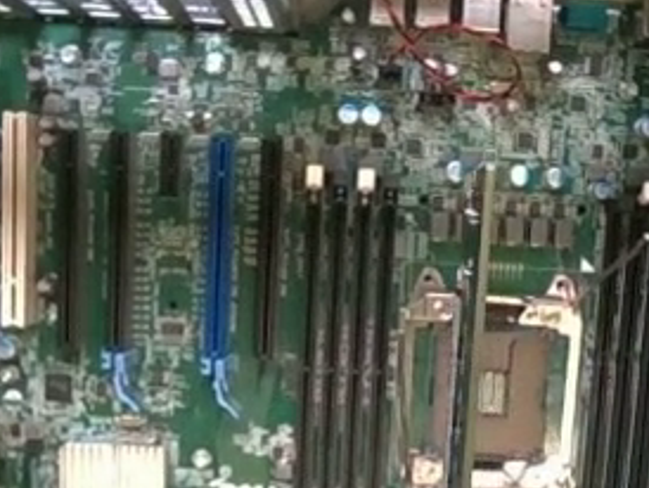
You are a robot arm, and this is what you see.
The square silver processor socket located at x=522, y=377 and pixel x=183, y=316: distance?

145 mm

Distance of the square silver processor socket located at x=522, y=377 from the lens?

389 mm

depth from camera for pixel x=332, y=133

390 mm

How far does the camera sit from pixel x=91, y=415?

394 mm

What's the distance between pixel x=256, y=247 and pixel x=328, y=470?

98 mm

How far off is pixel x=183, y=316 from whoever took this picture?

393 mm

At what distance from the camera does pixel x=328, y=470 appear?

389 mm

